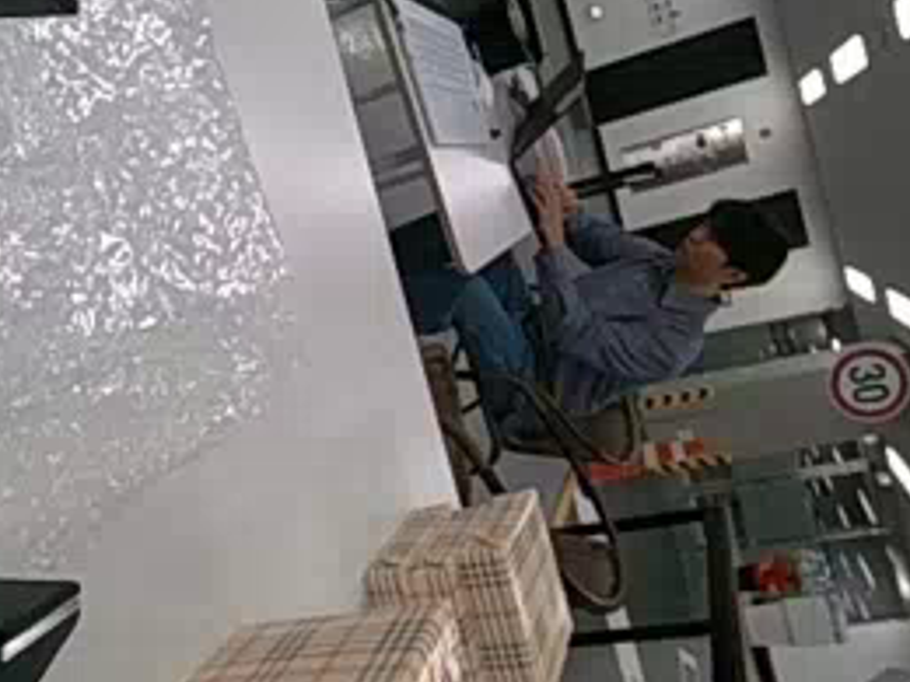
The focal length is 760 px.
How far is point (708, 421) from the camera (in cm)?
776.6
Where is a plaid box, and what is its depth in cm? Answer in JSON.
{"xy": [372, 662], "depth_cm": 28.6}
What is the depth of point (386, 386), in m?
0.566
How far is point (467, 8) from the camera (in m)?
1.394
